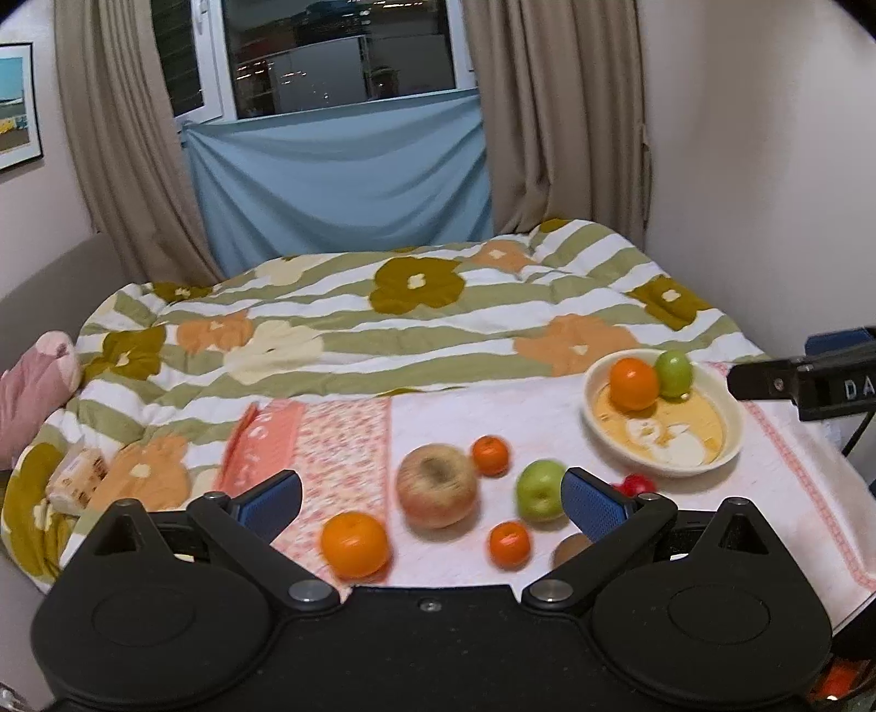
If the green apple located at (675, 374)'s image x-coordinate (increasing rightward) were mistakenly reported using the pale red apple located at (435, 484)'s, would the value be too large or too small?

too small

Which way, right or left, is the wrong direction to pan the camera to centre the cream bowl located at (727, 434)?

left

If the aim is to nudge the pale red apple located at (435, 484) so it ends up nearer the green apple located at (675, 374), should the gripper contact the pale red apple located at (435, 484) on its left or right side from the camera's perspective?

left

